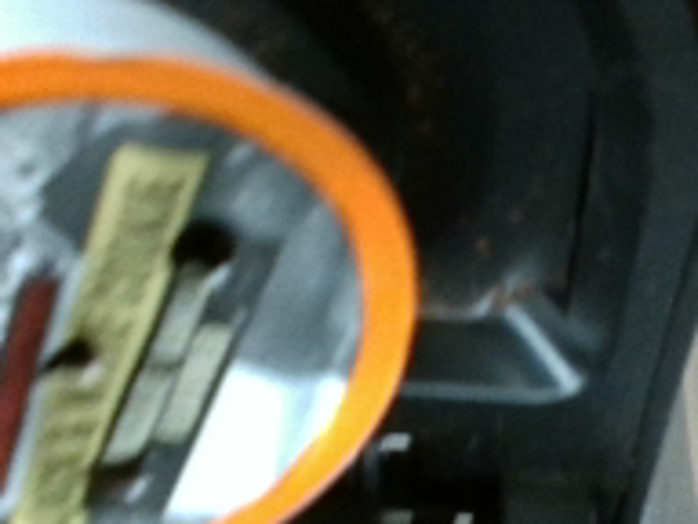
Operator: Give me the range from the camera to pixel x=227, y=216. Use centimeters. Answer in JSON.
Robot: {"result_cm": 7.9}
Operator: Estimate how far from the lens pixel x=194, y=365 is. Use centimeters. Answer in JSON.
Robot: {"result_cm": 8.6}
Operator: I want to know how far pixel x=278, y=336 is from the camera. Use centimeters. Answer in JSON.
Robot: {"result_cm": 8.6}
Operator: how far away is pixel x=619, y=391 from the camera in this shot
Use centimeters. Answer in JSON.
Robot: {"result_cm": 11.9}
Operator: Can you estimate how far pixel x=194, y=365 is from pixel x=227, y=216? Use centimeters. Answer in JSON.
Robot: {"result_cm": 1.3}
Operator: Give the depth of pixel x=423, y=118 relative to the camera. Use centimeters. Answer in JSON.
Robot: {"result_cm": 10.3}
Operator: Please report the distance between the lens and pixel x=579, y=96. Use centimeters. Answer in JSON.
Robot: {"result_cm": 9.8}
